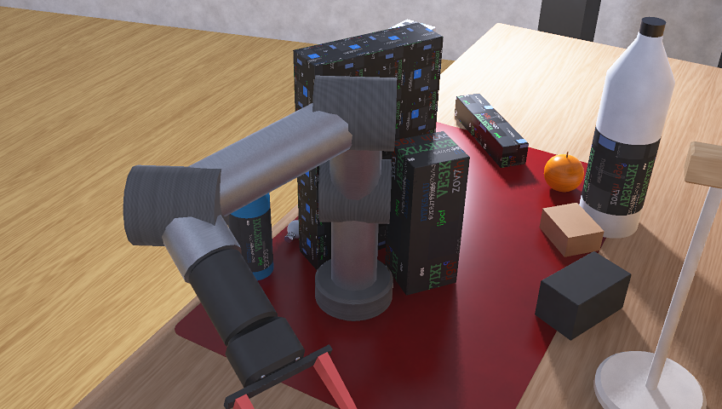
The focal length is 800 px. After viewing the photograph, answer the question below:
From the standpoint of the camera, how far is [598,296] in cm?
96.3

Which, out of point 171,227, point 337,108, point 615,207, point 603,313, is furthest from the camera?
point 615,207

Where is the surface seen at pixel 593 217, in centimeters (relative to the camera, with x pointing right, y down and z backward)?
(33.5, 1.9, -114.9)

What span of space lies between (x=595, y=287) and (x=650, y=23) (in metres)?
0.34

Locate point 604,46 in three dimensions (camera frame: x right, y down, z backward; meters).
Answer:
(0.533, -0.345, -1.739)

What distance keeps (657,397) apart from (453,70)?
2.954 ft

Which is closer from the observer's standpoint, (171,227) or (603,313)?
(171,227)

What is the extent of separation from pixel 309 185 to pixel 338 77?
0.24 meters

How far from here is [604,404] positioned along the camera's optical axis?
2.873 feet

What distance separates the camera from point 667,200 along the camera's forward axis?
1.24 m

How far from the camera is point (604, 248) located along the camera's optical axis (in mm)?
1131

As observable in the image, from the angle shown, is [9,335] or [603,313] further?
[9,335]

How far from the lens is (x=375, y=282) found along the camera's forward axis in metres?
1.00

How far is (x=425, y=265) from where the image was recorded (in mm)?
1021

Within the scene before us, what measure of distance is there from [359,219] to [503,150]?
1.458 feet

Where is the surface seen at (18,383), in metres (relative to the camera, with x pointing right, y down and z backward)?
(-0.857, 0.448, -1.991)

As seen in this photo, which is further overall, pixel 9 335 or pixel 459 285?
pixel 9 335

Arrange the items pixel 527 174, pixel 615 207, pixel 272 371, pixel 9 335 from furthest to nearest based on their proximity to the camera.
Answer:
1. pixel 9 335
2. pixel 527 174
3. pixel 615 207
4. pixel 272 371

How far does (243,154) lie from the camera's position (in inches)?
29.68

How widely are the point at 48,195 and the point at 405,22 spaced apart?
181.7 centimetres

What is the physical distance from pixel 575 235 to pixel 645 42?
0.891ft

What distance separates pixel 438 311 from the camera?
3.327 feet

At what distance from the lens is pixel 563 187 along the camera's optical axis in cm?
122.7
